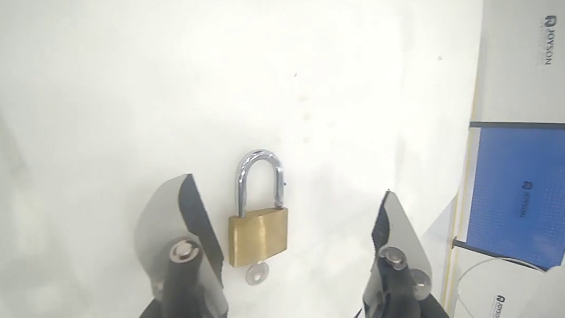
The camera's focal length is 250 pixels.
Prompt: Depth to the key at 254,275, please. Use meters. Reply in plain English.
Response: The key at 254,275 sits 0.193 meters from the camera.

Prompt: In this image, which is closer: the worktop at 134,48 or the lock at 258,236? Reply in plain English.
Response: From the camera's viewpoint, the closer of the worktop at 134,48 and the lock at 258,236 is the worktop.

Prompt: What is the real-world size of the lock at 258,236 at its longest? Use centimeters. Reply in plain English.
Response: The true length of the lock at 258,236, not its pixel size, is 7.8 centimeters.

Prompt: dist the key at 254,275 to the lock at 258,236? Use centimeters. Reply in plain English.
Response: The real-world distance between the key at 254,275 and the lock at 258,236 is approximately 4.2 centimeters.

